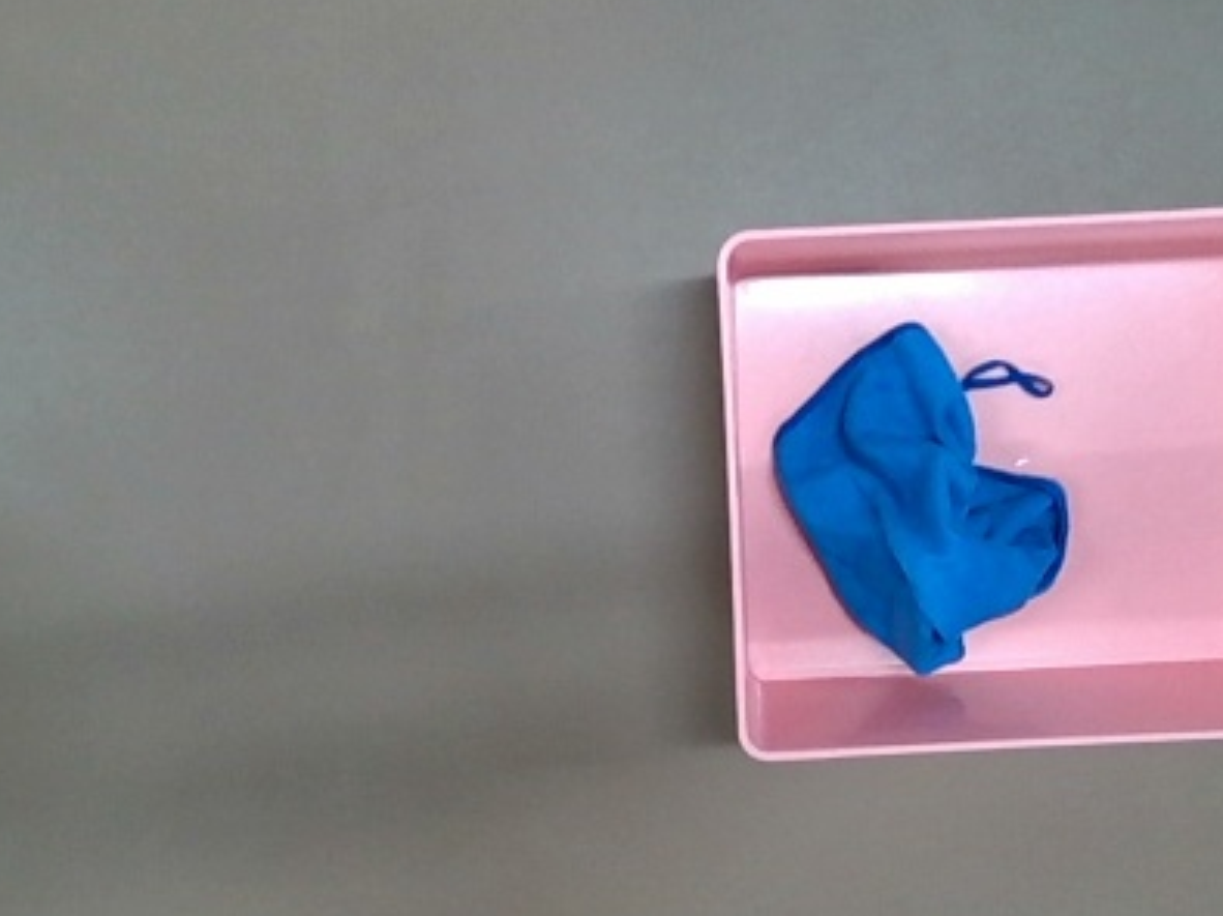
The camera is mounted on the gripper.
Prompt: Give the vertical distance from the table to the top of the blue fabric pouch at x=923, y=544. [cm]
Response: 7.7

